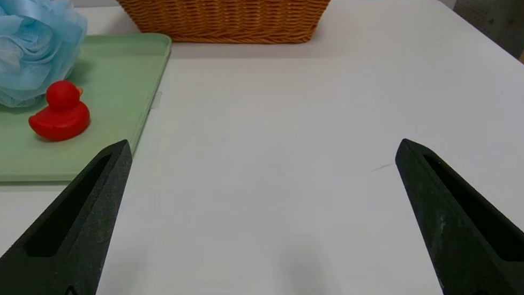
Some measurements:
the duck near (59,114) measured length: 2.1 inches.
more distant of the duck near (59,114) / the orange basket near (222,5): The orange basket.
